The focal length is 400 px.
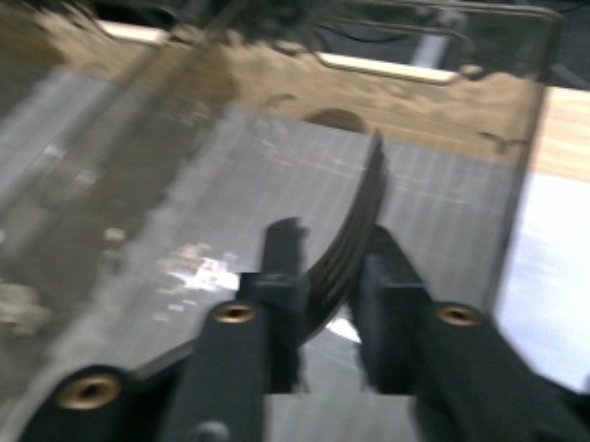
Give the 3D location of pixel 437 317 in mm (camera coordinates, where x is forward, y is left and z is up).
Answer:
(68, -24, -16)

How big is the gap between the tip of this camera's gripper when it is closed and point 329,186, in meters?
0.123

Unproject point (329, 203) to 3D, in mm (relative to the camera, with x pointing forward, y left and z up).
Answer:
(226, -19, 10)

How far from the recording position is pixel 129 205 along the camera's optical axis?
201 mm

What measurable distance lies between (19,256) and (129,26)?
7.75 inches

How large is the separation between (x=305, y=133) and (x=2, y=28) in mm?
315

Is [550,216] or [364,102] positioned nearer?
[550,216]

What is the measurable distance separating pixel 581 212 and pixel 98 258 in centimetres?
24.1

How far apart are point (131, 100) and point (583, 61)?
1435 millimetres

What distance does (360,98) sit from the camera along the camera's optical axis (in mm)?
251

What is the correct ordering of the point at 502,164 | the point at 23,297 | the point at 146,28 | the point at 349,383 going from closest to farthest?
the point at 349,383
the point at 23,297
the point at 502,164
the point at 146,28

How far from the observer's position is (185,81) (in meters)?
0.209

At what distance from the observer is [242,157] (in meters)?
0.252

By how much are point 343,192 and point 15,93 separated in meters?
0.296

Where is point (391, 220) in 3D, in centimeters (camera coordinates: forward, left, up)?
(21.5, -5.1, 0.0)

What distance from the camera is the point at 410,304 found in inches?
2.93

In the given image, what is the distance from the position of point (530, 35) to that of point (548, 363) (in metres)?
0.145

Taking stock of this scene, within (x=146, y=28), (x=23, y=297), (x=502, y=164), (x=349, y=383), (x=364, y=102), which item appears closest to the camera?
(x=349, y=383)

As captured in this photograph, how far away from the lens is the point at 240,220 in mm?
227

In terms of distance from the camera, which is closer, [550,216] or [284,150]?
[550,216]

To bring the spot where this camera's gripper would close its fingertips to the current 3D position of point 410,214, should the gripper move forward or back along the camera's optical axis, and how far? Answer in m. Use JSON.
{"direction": "forward", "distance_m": 0.103}

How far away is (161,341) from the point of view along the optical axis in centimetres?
19.4

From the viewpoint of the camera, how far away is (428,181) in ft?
0.740

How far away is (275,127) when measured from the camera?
0.863 feet

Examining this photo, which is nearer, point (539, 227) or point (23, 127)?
point (539, 227)

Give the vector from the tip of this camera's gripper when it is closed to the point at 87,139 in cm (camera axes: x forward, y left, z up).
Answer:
(6.3, 9.8, 4.3)

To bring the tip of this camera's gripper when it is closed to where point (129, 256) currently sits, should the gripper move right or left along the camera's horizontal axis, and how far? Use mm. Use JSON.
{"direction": "left", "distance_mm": 90}
